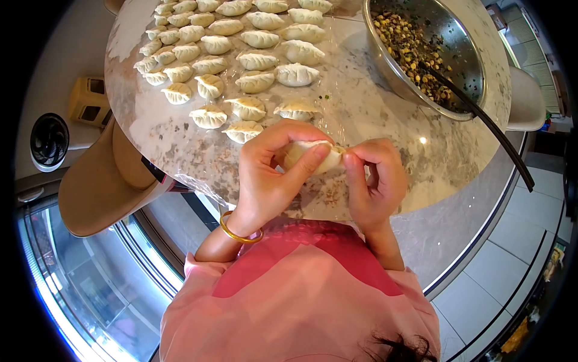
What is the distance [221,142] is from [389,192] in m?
0.243

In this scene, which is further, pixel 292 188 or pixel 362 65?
pixel 362 65

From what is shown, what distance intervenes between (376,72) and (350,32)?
9.0 centimetres

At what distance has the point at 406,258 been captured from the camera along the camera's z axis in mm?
1098

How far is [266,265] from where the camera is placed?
0.690 feet

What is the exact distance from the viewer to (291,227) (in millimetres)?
306

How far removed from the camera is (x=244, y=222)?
0.636ft

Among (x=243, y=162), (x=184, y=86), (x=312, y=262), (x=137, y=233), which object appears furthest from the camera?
(x=137, y=233)

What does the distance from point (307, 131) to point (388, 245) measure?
21.3cm

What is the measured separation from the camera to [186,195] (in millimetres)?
1003

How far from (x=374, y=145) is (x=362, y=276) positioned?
0.535 ft

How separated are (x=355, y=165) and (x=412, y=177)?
0.565 ft

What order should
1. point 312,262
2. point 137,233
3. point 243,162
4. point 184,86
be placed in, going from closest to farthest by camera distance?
point 243,162
point 312,262
point 184,86
point 137,233

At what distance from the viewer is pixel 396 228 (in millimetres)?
1060

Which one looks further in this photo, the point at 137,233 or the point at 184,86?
the point at 137,233

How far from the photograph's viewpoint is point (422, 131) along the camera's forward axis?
0.263 metres

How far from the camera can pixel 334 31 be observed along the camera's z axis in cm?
24.0

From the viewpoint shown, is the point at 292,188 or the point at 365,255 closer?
the point at 292,188

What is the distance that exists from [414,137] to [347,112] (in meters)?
0.127

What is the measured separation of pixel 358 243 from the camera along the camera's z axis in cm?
26.7

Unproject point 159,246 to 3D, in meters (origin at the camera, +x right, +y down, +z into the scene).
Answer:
(-0.948, 0.493, 0.943)

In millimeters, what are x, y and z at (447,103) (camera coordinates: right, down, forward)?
(262, -125, 224)

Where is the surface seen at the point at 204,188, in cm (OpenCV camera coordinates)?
(-15.3, 2.2, 27.8)
